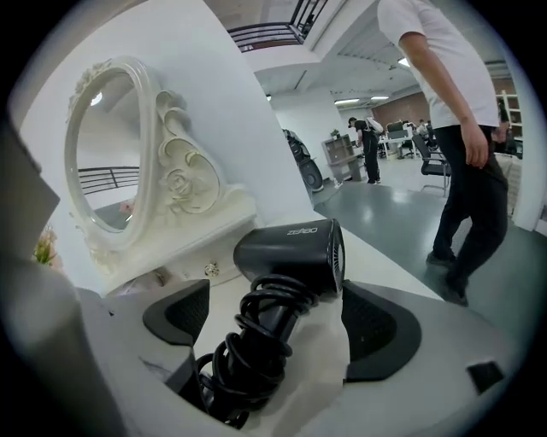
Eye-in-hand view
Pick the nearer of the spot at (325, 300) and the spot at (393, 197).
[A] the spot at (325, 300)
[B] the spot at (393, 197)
A
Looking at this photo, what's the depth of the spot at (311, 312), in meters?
0.1 m
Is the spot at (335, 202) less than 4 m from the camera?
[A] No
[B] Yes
B
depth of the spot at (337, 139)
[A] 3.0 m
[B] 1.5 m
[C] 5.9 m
A
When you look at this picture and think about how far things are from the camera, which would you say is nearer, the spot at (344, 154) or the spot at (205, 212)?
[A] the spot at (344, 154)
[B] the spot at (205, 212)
B
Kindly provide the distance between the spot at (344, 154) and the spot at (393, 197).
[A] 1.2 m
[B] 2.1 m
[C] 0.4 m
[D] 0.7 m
B
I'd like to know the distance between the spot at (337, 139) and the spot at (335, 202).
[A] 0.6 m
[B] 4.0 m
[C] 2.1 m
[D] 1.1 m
C
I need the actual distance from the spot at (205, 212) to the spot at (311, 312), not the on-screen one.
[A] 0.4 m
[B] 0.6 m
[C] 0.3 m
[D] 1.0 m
C
